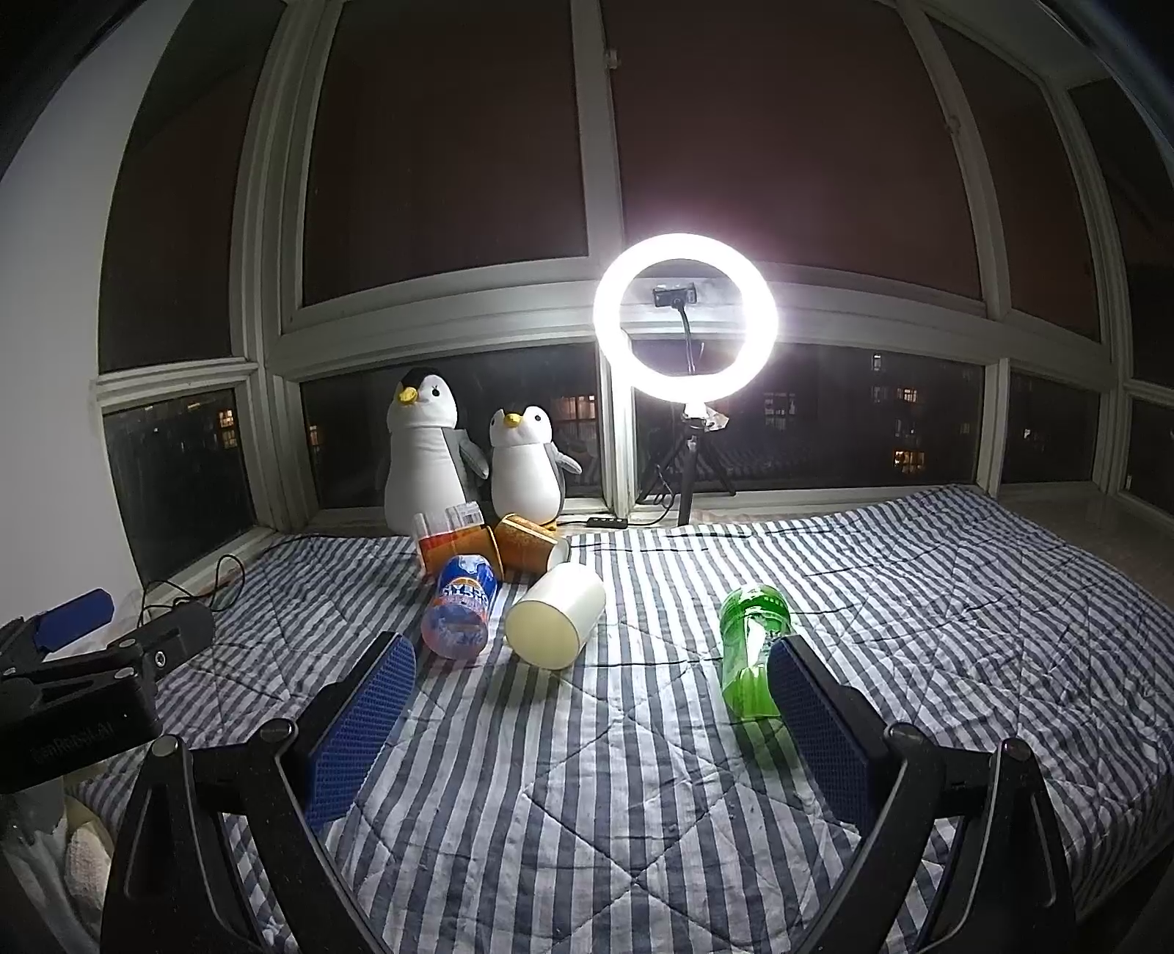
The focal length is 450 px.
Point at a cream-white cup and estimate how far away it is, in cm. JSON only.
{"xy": [552, 621], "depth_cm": 37.3}
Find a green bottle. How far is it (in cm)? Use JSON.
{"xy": [756, 617], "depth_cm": 34.5}
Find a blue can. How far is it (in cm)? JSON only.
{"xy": [454, 627], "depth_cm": 39.2}
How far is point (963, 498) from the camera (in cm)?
59.7
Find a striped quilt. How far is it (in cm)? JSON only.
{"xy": [593, 806], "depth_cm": 24.3}
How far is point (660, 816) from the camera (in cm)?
23.2
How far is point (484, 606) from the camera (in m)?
0.421
